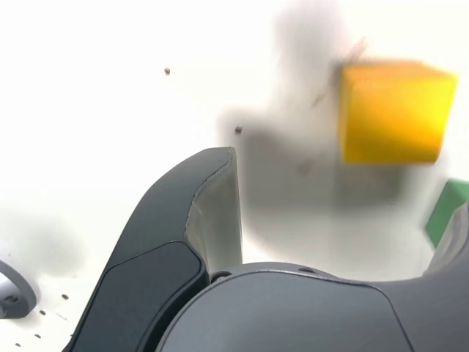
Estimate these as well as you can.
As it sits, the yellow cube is 0.040 m tall.
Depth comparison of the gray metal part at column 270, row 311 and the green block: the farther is the green block.
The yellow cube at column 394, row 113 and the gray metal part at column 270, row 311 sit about 0.108 m from each other.
